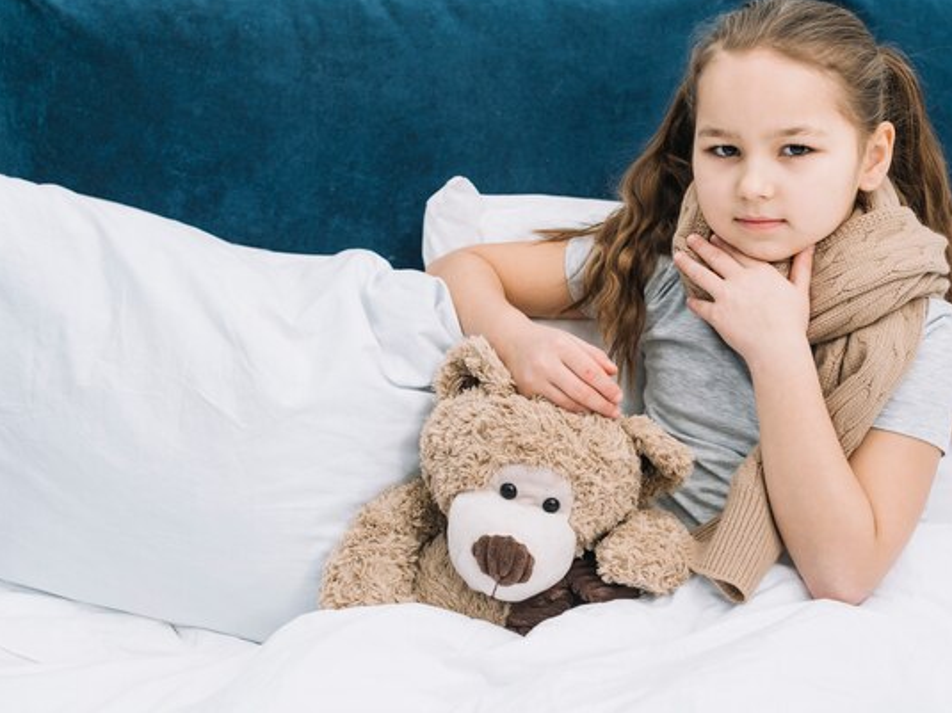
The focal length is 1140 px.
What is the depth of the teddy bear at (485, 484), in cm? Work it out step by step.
Edge pixels: (327, 561), (693, 559)
True size ≈ 31.0 cm
Size in the image = √((693 − 327)² + (561 − 559)²) = 366 px
Distance = focal length × true size ÷ size in the image = 1140 × 31.0 ÷ 366 = 96.6 cm
